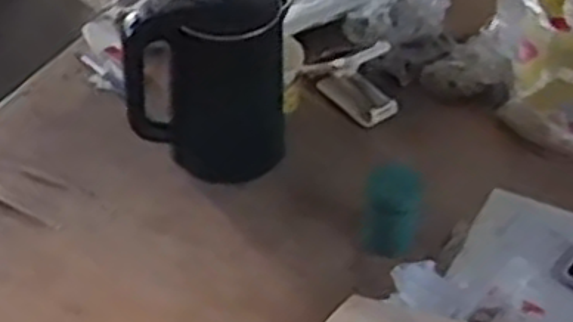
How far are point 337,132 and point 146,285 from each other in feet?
1.202

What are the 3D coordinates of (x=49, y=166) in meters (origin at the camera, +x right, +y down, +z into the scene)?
(-0.307, 0.007, 1.236)

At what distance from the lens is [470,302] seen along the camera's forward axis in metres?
1.009

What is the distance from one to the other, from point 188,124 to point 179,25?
14.1 centimetres

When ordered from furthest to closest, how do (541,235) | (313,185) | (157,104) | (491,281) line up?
(157,104)
(313,185)
(541,235)
(491,281)

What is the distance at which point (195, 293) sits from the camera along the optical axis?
1084mm

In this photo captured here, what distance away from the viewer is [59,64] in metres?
1.412

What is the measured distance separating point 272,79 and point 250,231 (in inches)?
7.68

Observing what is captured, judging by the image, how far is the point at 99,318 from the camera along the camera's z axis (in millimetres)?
1060

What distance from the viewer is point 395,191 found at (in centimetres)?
109.9

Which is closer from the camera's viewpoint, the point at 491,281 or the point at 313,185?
the point at 491,281

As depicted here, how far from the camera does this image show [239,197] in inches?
47.93

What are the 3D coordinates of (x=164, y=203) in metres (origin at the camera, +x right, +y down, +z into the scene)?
(-0.152, 0.053, 1.186)

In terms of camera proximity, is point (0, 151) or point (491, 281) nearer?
point (491, 281)

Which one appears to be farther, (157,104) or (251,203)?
(157,104)

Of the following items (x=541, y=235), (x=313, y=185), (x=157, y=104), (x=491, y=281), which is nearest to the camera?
(x=491, y=281)

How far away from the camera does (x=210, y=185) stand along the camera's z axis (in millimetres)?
1225

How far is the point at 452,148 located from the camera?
4.025 ft

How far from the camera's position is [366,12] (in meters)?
1.387

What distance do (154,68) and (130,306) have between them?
40.7cm

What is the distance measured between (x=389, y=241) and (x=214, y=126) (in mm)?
268

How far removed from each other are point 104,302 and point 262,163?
0.284m

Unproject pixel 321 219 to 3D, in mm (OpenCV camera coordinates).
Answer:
(43, 73, 1187)
